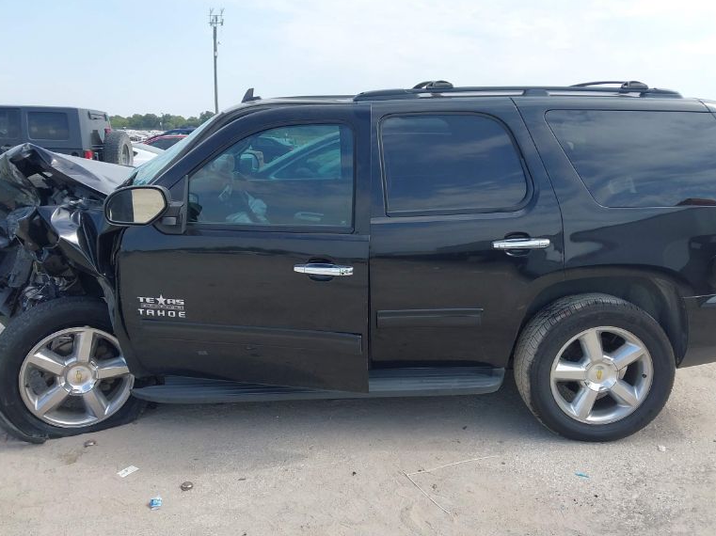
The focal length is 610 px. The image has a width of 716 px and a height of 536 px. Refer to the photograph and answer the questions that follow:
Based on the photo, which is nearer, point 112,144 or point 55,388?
point 55,388

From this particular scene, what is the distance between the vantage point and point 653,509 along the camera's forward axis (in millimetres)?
2824

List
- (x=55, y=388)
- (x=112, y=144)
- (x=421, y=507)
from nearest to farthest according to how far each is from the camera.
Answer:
(x=421, y=507) < (x=55, y=388) < (x=112, y=144)

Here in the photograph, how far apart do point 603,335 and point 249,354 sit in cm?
198

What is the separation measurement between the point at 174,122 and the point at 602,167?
67.3m

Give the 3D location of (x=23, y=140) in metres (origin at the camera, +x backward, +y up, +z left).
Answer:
(-12.22, 2.57, 6.72)

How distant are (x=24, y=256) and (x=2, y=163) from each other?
60cm

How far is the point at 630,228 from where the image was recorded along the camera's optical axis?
3.20 metres

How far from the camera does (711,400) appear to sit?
3.89 metres

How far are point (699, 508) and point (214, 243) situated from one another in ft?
8.71

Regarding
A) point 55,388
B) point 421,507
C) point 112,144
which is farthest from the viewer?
point 112,144

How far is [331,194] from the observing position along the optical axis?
3.17 m

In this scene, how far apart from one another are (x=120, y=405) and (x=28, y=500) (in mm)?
730

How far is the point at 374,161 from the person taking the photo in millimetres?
3176

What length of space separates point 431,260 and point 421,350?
1.72 ft

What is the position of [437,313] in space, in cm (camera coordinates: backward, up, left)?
(-318, -24, -41)

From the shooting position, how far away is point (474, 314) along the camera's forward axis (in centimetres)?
320

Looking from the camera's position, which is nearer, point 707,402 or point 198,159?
point 198,159

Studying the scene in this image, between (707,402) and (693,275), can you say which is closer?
(693,275)

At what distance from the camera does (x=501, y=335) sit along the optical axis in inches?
129

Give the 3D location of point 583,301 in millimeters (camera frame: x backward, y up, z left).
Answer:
(-3268, -179, -1215)

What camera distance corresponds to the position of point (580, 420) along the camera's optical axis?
3.34 meters

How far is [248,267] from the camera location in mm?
3127
